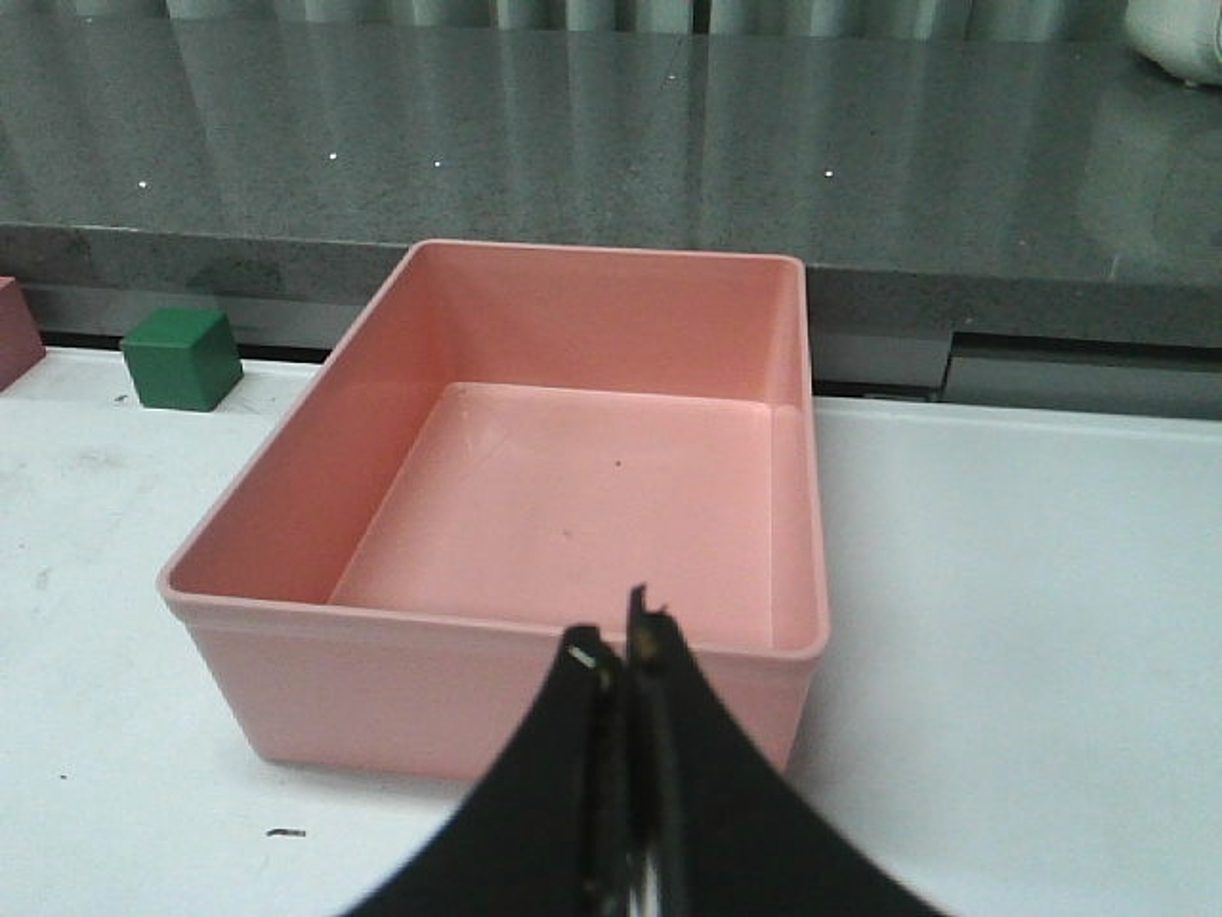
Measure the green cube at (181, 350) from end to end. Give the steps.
True span ~ 6.5 cm
Opposite edges: (181, 308), (181, 407)
Apparent span = 407 - 308 = 99 px
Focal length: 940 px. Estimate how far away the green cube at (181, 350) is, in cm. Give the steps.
Distance from the camera = focal length * true span / apparent span = 940 * 6.5 / 99 = 61.7 cm
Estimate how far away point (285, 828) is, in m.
0.37
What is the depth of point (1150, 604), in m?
0.46
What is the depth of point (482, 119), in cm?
81.0
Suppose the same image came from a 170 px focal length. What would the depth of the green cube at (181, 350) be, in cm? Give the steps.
Distance from the camera = focal length * true span / apparent span = 170 * 6.5 / 99 = 11.2 cm
